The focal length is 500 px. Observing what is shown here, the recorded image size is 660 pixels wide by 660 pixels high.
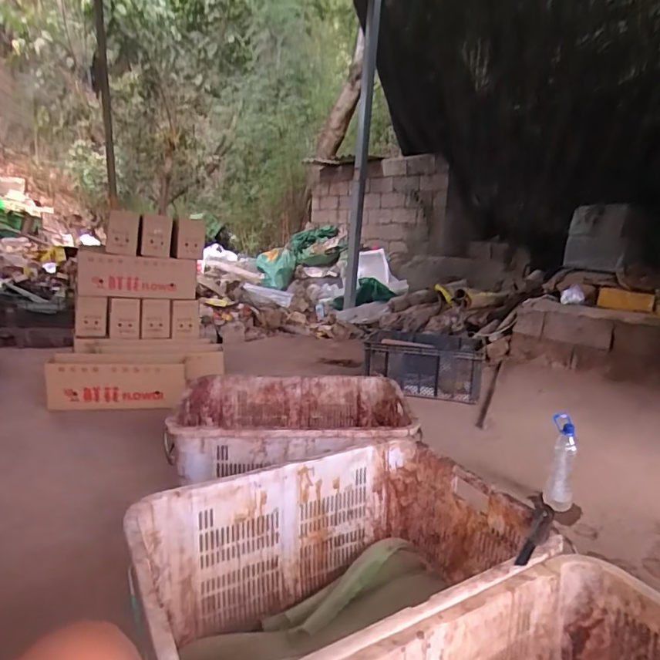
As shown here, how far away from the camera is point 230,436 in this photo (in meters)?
1.284

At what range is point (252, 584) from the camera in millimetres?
1089

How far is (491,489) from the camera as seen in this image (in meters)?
1.026

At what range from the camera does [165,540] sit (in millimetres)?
958

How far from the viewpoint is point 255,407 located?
1.740m

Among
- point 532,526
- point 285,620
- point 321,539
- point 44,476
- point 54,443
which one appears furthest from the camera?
point 54,443

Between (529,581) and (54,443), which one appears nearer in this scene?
(529,581)

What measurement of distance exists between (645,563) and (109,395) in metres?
2.142

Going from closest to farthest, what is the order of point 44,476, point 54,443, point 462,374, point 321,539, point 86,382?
point 321,539 < point 44,476 < point 54,443 < point 86,382 < point 462,374

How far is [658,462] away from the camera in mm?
2065

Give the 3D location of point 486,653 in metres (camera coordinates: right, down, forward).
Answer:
(0.231, 0.476, 0.733)

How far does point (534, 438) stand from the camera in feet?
6.881

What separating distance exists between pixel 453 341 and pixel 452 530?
1718mm

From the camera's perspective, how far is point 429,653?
2.183 ft

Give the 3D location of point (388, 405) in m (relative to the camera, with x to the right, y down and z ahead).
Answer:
(0.204, 0.264, 1.747)

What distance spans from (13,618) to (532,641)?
107.9cm

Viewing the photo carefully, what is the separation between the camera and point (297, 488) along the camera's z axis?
110.1 cm

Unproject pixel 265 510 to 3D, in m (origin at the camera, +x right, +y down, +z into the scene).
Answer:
(-0.139, 0.391, 1.076)

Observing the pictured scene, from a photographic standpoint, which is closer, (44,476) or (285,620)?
(285,620)

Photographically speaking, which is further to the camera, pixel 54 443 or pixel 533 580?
pixel 54 443

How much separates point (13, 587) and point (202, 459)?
509mm

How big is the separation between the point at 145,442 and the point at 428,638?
1496 millimetres

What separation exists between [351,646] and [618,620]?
45.5 cm
